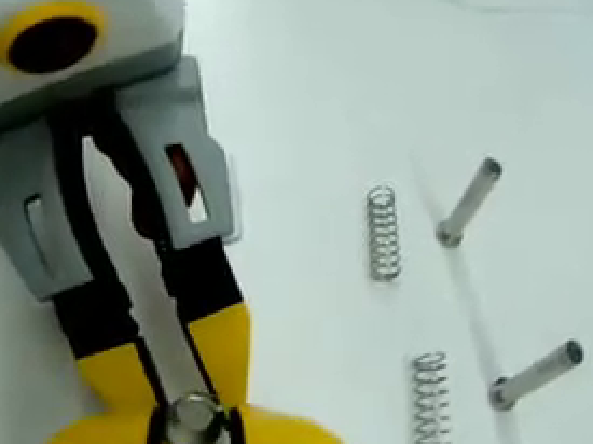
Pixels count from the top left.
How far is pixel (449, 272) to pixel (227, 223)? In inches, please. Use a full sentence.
Measured in 3D, the distance from pixel (449, 272) to pixel (227, 223) is 5.8 inches.
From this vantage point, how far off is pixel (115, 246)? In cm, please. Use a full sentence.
Measured from the camera, pixel (115, 246) is 21.7 centimeters away.
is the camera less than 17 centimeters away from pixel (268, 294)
nope
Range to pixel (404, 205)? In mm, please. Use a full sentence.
The range from the camera to pixel (404, 205) is 263 millimeters.
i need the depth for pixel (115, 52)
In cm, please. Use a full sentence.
The distance from the camera to pixel (115, 52) is 11.2 centimeters.
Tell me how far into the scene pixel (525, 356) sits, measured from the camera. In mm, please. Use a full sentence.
The estimated depth of pixel (525, 356) from the camera is 216 millimeters.
